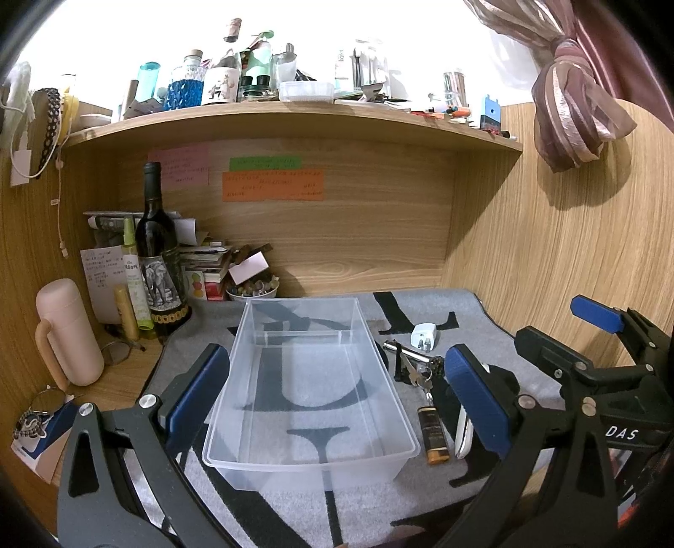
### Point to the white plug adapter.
<424, 336>

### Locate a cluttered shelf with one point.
<295, 114>

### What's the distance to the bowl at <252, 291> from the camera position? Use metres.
0.454 m

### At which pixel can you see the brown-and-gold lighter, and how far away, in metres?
<434, 436>, 0.220 m

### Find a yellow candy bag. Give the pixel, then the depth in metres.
No yellow candy bag in view

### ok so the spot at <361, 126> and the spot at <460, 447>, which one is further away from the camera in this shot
The spot at <361, 126>

